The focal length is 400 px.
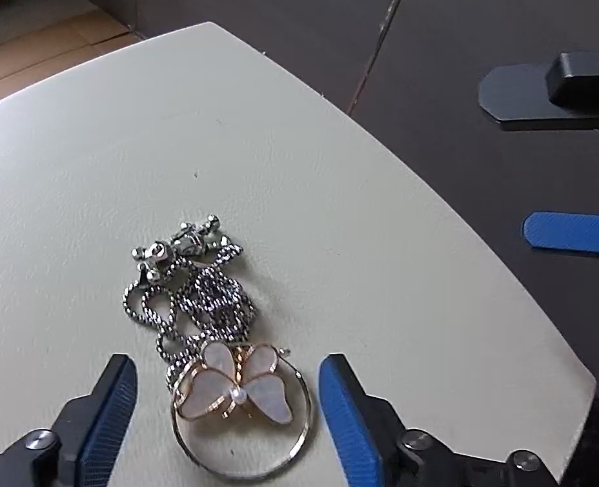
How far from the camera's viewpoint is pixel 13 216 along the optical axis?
143 millimetres

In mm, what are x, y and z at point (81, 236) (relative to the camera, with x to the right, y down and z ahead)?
(-91, -4, 149)

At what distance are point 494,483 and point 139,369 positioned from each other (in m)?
0.119

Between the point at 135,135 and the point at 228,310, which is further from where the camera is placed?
the point at 135,135

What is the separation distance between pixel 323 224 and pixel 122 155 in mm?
103

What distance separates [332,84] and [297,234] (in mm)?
551

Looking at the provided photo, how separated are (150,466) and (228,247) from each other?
0.299 feet

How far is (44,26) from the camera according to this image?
3.077ft

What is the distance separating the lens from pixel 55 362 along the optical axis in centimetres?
12.0

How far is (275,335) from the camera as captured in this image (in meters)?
0.151

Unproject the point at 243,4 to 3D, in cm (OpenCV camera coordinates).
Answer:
(-9.1, -47.2, 67.9)

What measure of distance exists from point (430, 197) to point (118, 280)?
166 millimetres

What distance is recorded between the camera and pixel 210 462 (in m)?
0.119

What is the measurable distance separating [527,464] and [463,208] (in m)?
0.576

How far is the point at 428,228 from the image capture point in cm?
20.1

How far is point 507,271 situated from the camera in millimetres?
201

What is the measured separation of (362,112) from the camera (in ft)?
2.111

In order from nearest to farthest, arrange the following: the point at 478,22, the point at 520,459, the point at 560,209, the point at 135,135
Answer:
the point at 520,459
the point at 135,135
the point at 478,22
the point at 560,209

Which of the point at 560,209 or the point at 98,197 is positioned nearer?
the point at 98,197

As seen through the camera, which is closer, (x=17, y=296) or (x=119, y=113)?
(x=17, y=296)

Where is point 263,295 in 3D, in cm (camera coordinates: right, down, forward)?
(-1.4, 2.1, 15.9)

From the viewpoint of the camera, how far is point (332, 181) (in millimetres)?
201

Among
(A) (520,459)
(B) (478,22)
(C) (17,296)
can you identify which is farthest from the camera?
(B) (478,22)
